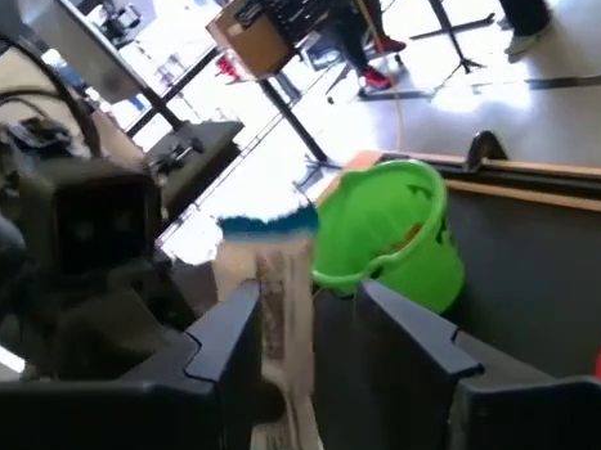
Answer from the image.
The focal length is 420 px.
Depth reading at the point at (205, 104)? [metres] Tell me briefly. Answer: Roughly 3.39m.
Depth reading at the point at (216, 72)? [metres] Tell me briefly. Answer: Roughly 3.31m.
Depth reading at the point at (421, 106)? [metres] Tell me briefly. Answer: Roughly 2.68m.
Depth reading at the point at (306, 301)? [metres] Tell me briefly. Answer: Roughly 0.12m.
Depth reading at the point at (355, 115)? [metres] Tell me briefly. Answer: Roughly 3.21m.
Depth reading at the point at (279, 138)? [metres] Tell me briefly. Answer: Roughly 3.42m.
